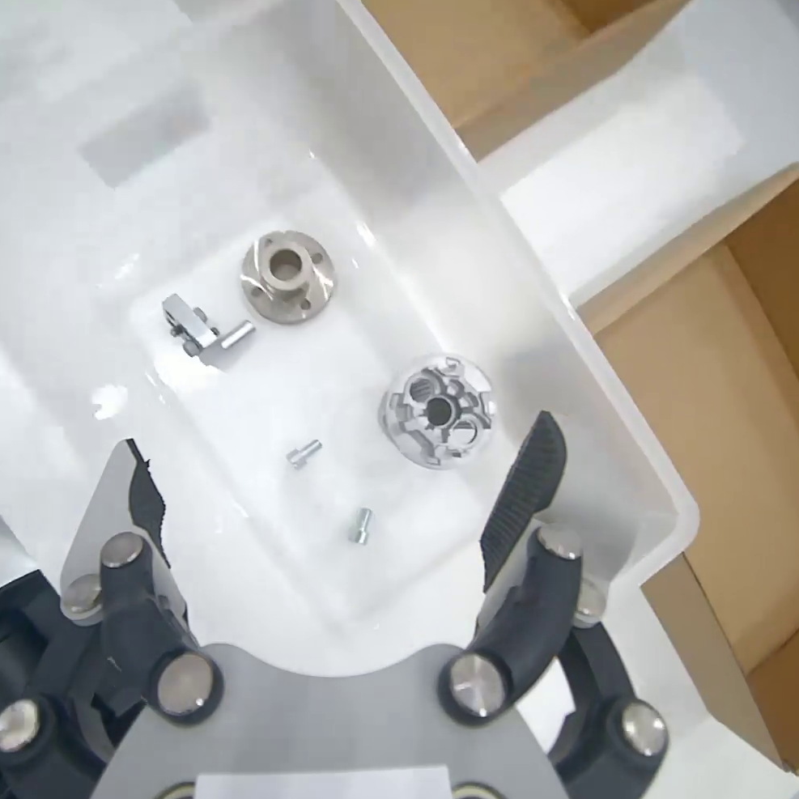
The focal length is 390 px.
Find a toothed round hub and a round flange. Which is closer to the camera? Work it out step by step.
Toothed round hub: at (439, 419), depth ≈ 19.3 cm
Round flange: at (286, 282), depth ≈ 22.4 cm
Comparison: 19.3 < 22.4
Closer: toothed round hub
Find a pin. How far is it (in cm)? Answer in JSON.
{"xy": [240, 335], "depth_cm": 23.0}
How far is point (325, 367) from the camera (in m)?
0.244
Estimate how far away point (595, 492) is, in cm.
8.3
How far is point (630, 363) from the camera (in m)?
0.259
